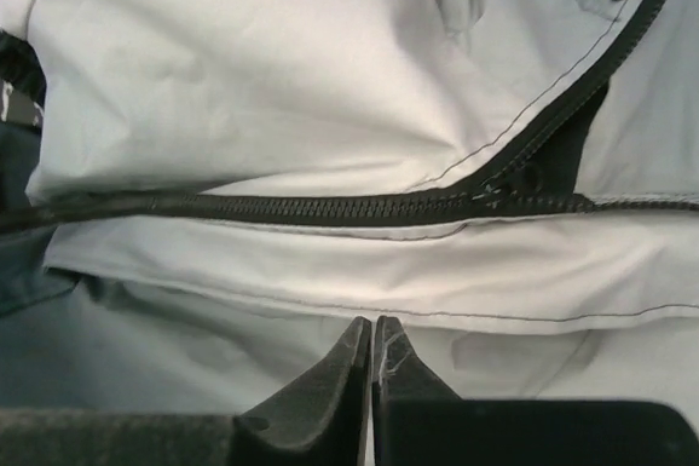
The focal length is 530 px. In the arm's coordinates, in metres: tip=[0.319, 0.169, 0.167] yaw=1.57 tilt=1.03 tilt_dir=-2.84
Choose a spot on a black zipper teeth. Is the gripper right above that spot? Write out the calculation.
Black zipper teeth: pixel (461, 202)
Going straight down, the gripper lands at: (442, 322)
Error right in the image ≈ 0.015 m
Error up in the image ≈ 0.041 m
Image right, in the arm's axes = (cos(yaw), sin(yaw)) = (cos(1.57), sin(1.57)) = (0.001, 1.000)
Image up, in the arm's axes = (-sin(yaw), cos(yaw)) = (-1.000, 0.001)
Move = error right × image right + error up × image up = 0.015 × (0.001, 1.000) + 0.041 × (-1.000, 0.001) = (-0.041, 0.015) m
Goal = tip + move = (0.319, 0.169) + (-0.041, 0.015) = (0.278, 0.184) m
Distance to move = √((-0.041)² + 0.015²) = 0.044 m
Lined up (within 0.02 m)? 0.044 ≥ 0.02, so no
